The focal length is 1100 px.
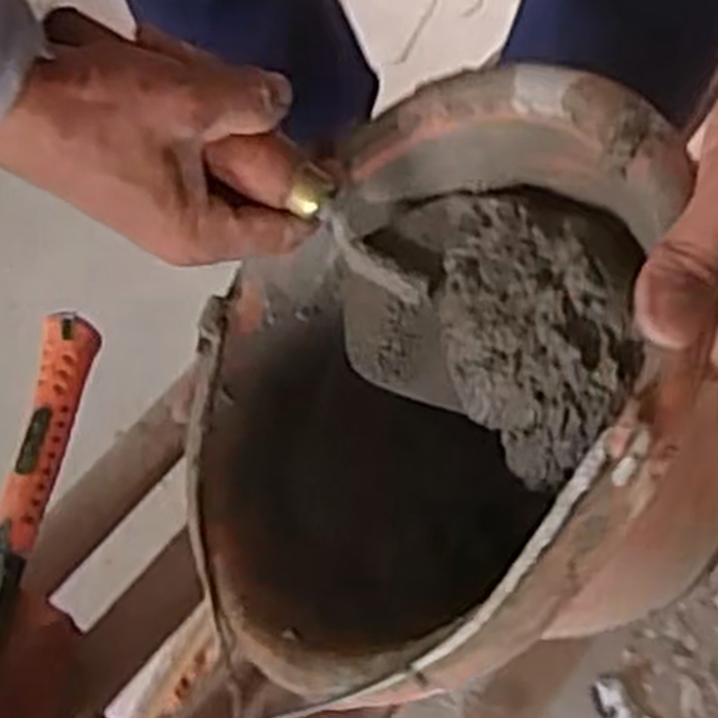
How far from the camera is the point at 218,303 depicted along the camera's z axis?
51.8 cm

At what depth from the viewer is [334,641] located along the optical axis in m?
0.411

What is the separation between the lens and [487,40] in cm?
213.1

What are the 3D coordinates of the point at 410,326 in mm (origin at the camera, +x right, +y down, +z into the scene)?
(23, -13, 481)

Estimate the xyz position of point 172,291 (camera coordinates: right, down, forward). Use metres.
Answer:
(-0.230, -0.080, 1.412)

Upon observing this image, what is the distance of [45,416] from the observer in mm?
692

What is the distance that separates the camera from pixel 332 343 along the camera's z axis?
21.27 inches

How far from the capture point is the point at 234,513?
1.585 ft

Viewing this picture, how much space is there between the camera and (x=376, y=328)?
0.484m

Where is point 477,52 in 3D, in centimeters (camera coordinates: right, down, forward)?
(23.0, -57.1, 216.2)

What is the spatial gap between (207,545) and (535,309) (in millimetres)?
170

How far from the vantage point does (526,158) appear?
471mm

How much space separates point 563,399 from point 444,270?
0.093 meters

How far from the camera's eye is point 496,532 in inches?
19.48

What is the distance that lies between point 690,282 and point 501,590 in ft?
0.368

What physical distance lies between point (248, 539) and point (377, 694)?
0.404ft

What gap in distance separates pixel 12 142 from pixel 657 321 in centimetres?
24.0
